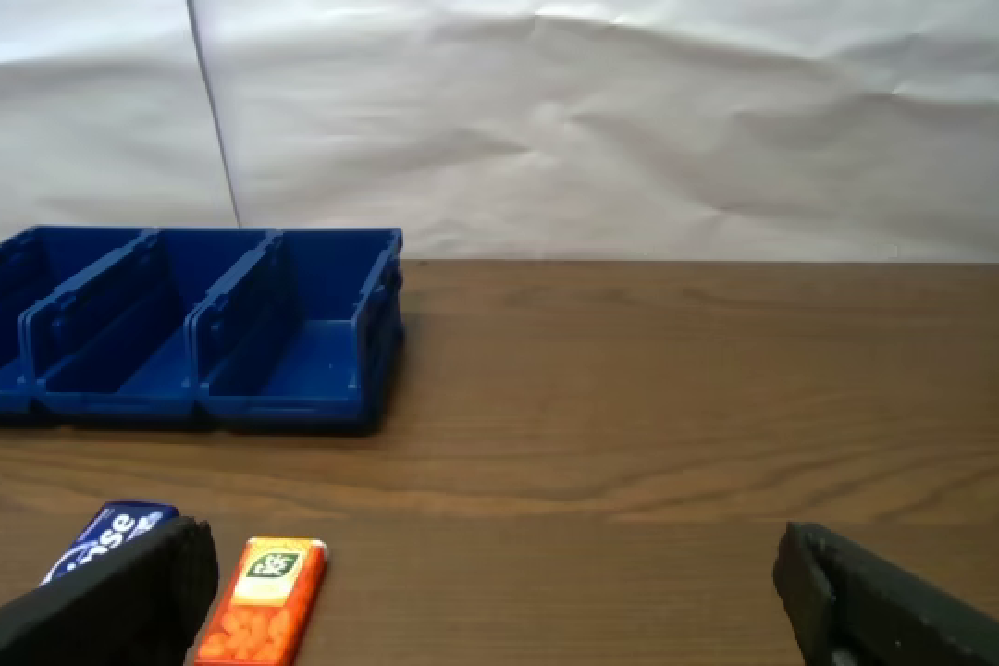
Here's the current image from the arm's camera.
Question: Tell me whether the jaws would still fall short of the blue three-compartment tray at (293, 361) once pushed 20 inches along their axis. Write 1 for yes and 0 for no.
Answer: 0

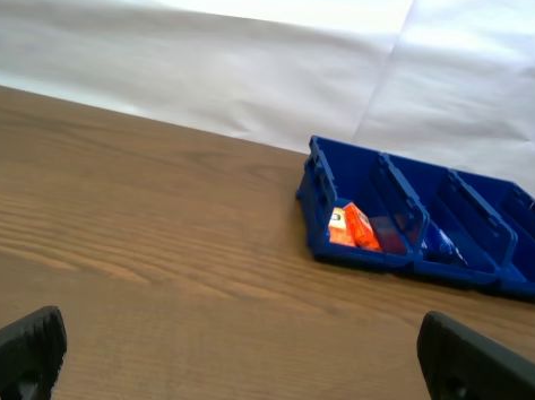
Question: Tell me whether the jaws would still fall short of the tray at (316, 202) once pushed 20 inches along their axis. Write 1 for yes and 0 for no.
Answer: 0

